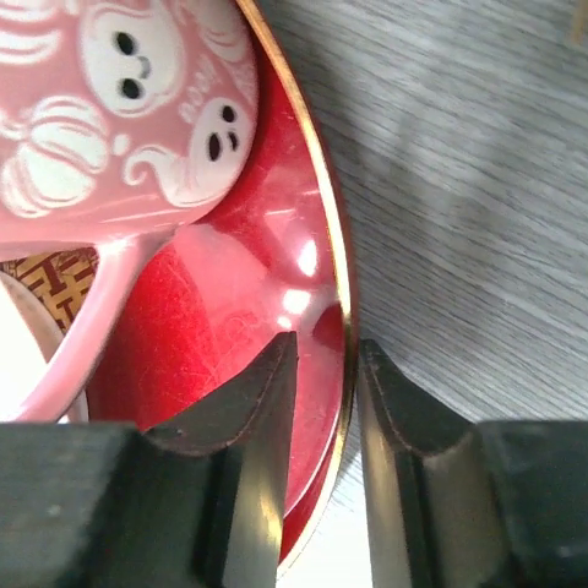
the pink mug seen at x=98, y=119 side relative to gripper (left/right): Left
